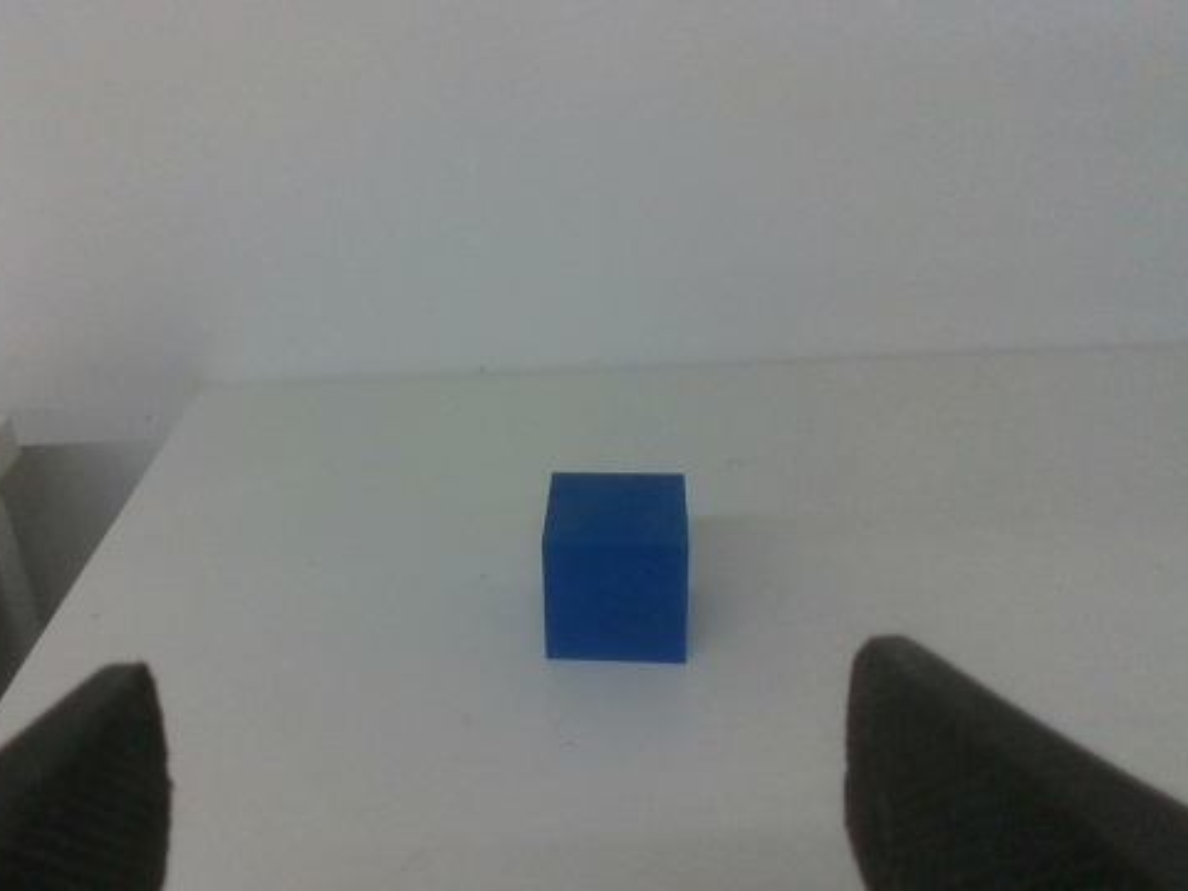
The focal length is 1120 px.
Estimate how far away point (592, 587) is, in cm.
39.6
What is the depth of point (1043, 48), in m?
0.560
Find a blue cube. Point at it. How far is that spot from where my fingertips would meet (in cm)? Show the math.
Where the fingertips would meet: at (516, 737), depth ≈ 11.9 cm
Blue cube: at (617, 568), depth ≈ 39.0 cm
Ahead = object depth - fingertip depth = 39.0 - 11.9 = 27.1 cm
Right of the fingertips ≈ 4.4 cm
Down from the fingertips ≈ 1.2 cm
Distance = sqrt(ahead^2 + right^2 + down^2) = sqrt(27.1^2 + 4.4^2 + 1.2^2) = 27.5 cm
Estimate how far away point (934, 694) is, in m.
0.100
